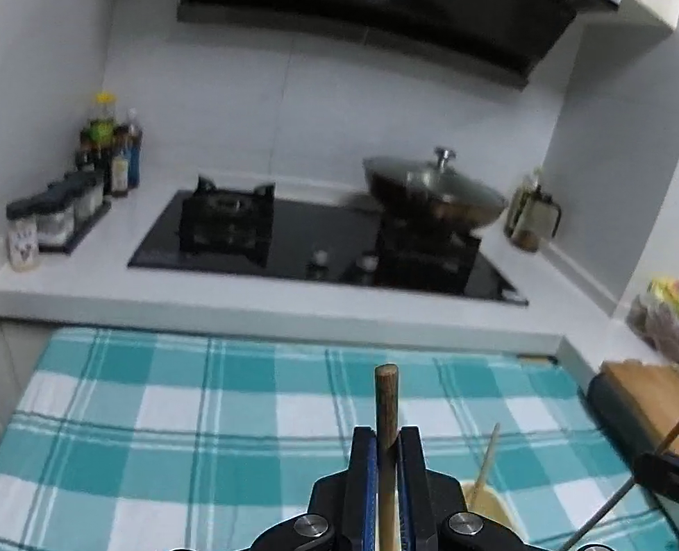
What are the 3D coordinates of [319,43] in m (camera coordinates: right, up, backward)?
(-0.063, 0.581, -0.959)

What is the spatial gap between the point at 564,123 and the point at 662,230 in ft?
1.58

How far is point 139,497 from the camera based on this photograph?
0.36m

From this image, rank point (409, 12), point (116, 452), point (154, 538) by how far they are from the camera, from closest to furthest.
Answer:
1. point (154, 538)
2. point (116, 452)
3. point (409, 12)

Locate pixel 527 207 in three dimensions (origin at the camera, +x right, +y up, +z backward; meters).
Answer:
(0.521, 0.202, -1.117)

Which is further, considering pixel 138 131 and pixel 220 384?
pixel 138 131

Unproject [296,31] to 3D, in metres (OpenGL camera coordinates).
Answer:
(-0.117, 0.606, -0.936)

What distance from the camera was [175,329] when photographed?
1.955ft

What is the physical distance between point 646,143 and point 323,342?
84.7 centimetres

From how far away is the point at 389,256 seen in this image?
869mm

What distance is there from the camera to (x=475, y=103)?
107.6cm

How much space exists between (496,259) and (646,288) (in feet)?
1.25

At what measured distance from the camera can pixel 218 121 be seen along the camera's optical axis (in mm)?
1019

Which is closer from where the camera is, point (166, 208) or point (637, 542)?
point (637, 542)

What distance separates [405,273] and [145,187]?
68.5 centimetres

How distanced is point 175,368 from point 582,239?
3.225 ft

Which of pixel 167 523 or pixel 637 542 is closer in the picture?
pixel 167 523

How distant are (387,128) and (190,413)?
877mm

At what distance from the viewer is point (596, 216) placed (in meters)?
0.94

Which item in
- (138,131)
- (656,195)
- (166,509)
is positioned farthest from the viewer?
(138,131)

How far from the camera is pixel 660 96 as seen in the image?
2.362ft

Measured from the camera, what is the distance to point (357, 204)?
1.14 m

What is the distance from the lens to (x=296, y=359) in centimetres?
60.2
